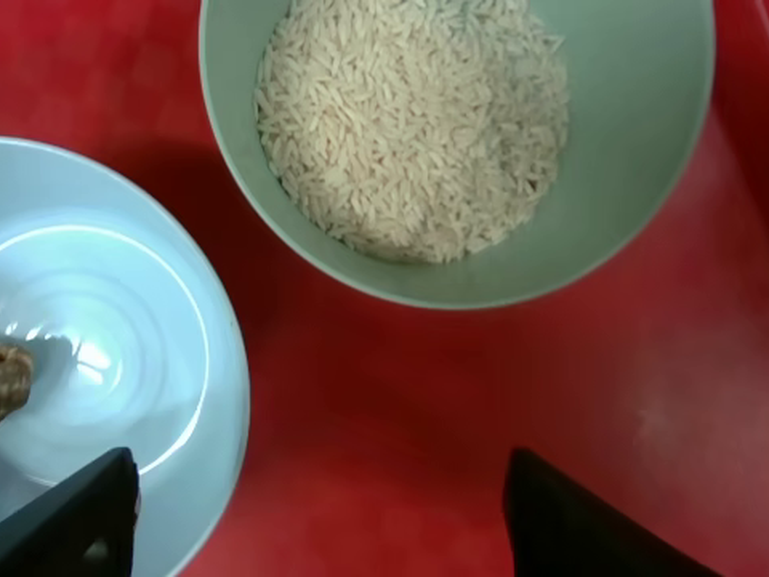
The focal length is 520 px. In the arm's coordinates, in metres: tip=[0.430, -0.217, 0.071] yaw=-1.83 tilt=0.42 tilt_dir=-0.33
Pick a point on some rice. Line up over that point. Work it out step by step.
Rice: pixel (412, 93)
Where the gripper would land: (317, 385)
Error right in the image: about 0.026 m
Error up in the image: about 0.089 m
Image right, in the arm's axes = (cos(yaw), sin(yaw)) = (cos(-1.83), sin(-1.83)) = (-0.256, -0.967)
Image up, in the arm's axes = (-sin(yaw), cos(yaw)) = (0.967, -0.256)
Move = error right * image right + error up * image up = 0.026 * (-0.256, -0.967) + 0.089 * (0.967, -0.256) = (0.079, -0.048) m
New position = tip + move = (0.430, -0.217) + (0.079, -0.048) = (0.509, -0.265) m
Distance to move = sqrt(0.079^2 + (-0.048)^2) = 0.092 m
Lined up to begin with (within 0.02 m)? 0.092 >= 0.02, so no
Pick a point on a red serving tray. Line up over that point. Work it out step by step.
Red serving tray: pixel (651, 374)
Where the gripper would land: (317, 385)
Error right in the image: about 0.114 m
Error up in the image: about 0.003 m
Image right, in the arm's axes = (cos(yaw), sin(yaw)) = (cos(-1.83), sin(-1.83)) = (-0.256, -0.967)
Image up, in the arm's axes = (-sin(yaw), cos(yaw)) = (0.967, -0.256)
Move = error right * image right + error up * image up = 0.114 * (-0.256, -0.967) + 0.003 * (0.967, -0.256) = (-0.026, -0.111) m
New position = tip + move = (0.430, -0.217) + (-0.026, -0.111) = (0.404, -0.328) m
Distance to move = sqrt((-0.026)^2 + (-0.111)^2) = 0.114 m
Lined up to begin with (within 0.02 m)? 0.114 >= 0.02, so no
